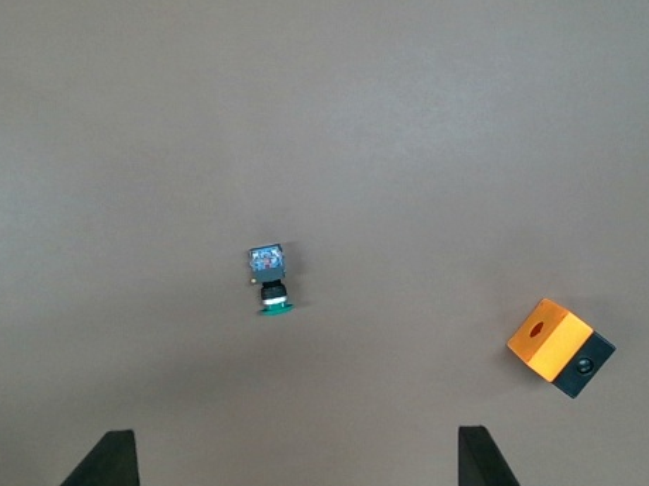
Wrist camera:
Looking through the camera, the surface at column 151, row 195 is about 63.2 centimetres away.
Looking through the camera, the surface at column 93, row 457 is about 15.0 centimetres away.
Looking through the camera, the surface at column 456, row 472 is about 66.0 centimetres away.
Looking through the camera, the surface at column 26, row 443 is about 67.4 centimetres away.
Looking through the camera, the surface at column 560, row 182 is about 61.1 centimetres away.
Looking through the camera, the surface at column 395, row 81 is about 60.5 centimetres away.
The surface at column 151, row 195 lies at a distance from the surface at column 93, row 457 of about 51.4 centimetres.
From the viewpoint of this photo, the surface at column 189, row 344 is 65.2 centimetres away.
